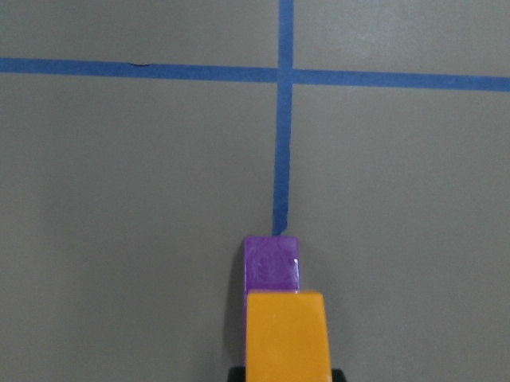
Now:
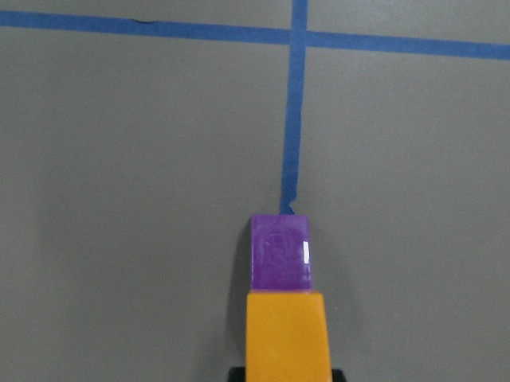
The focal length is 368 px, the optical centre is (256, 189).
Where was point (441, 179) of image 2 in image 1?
[425, 206]
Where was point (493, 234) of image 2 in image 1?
[478, 258]
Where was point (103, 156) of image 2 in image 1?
[103, 192]
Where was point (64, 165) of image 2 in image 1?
[65, 203]
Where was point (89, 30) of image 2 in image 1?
[88, 74]
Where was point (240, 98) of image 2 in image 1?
[231, 134]
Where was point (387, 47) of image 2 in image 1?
[370, 82]
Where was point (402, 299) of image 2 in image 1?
[391, 323]
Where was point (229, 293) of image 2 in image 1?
[225, 321]
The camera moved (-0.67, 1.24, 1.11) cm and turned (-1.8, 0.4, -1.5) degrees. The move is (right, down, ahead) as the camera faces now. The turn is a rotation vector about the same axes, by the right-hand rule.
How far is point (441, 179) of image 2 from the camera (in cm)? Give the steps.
Same point in image 1: (425, 206)
Lens distortion: small
Corrected for the turn = (425, 206) rotated by (1.8, -0.4, 1.5) degrees = (421, 199)
Disparity in x = 421 - 441 = -20 px
Pixels from centre = 421 - 256 = 165 px
Depth = (focal length × move right - pixels from centre × move ahead) / disparity = (368 × (-0.67) - 165 × 1.11) / (-20) = (-246.56 - 183.15) / (-20) = -429.71 / (-20) = 21.5 cm
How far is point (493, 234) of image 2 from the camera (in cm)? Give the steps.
Same point in image 1: (478, 258)
Lens distortion: small
Corrected for the turn = (478, 258) rotated by (1.8, -0.4, 1.5) degrees = (472, 252)
Disparity in x = 472 - 493 = -21 px
Pixels from centre = 472 - 256 = 216 px
Depth = (focal length × move right - pixels from centre × move ahead) / disparity = (368 × (-0.67) - 216 × 1.11) / (-21) = (-246.56 - 239.76) / (-21) = -486.32 / (-21) = 23.2 cm
